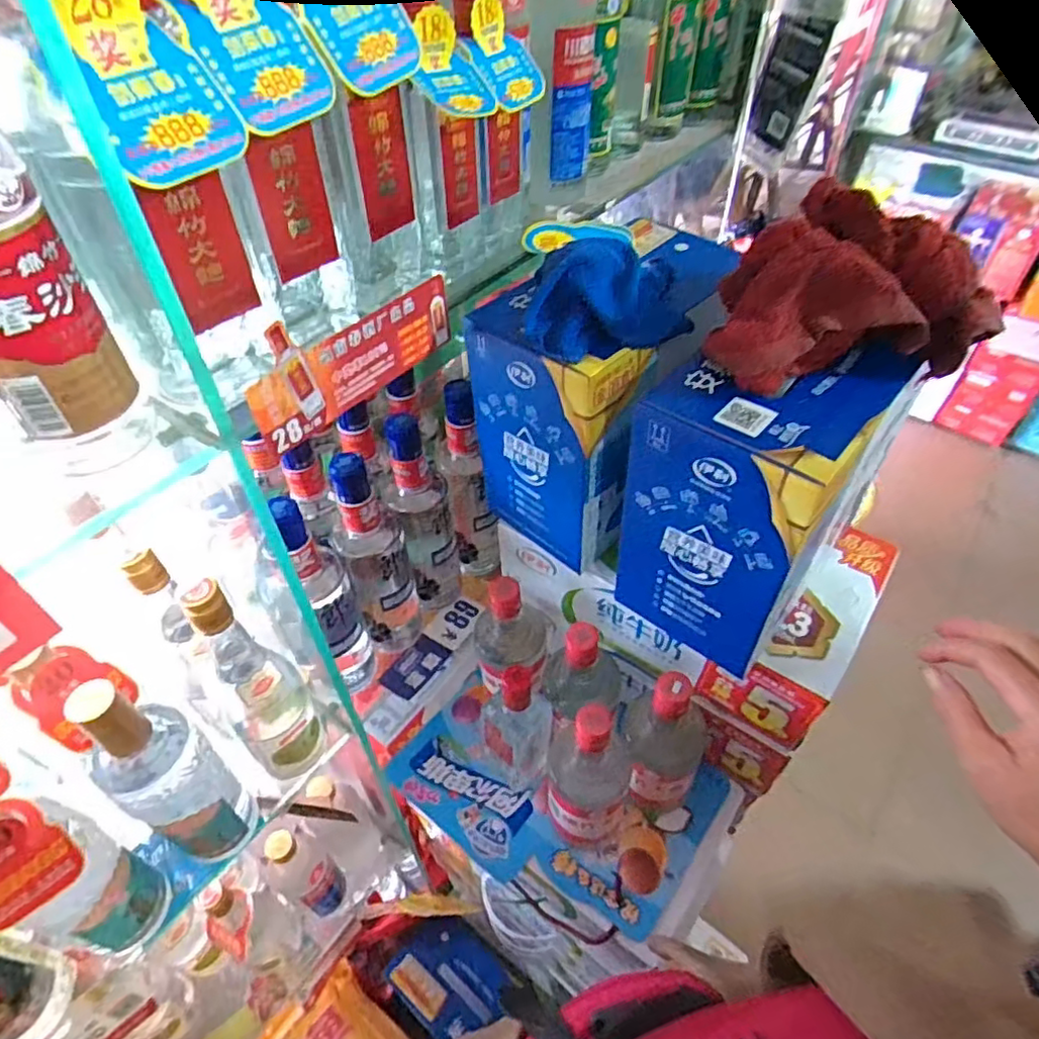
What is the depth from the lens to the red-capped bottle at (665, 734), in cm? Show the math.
Edge pixels: (658, 676), (674, 808)
True size across the line of sight ≈ 12.8 cm
Size in pixels = sqrt((674 - 658)^2 + (808 - 676)^2) = 133 px
Focal length ≈ 640 px
Depth = focal length * true size / size in pixels = 640 * 12.8 / 133 = 61.6 cm
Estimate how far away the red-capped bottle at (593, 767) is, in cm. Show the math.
Edge pixels: (597, 704), (580, 846)
True size across the line of sight ≈ 13.3 cm
Size in pixels = sqrt((597 - 580)^2 + (846 - 704)^2) = 143 px
Depth = focal length * true size / size in pixels = 640 * 13.3 / 143 = 59.5 cm
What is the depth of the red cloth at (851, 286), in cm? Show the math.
Edge pixels: (711, 333), (1001, 331)
True size across the line of sight ≈ 19.2 cm
Size in pixels = sqrt((1001 - 711)^2 + (333 - 331)^2) = 290 px
Depth = focal length * true size / size in pixels = 640 * 19.2 / 290 = 42.4 cm
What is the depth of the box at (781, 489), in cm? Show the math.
Edge pixels: (883, 342), (715, 665)
True size across the line of sight ≈ 29.0 cm
Size in pixels = sqrt((883 - 715)^2 + (665 - 342)^2) = 364 px
Depth = focal length * true size / size in pixels = 640 * 29.0 / 364 = 51.0 cm
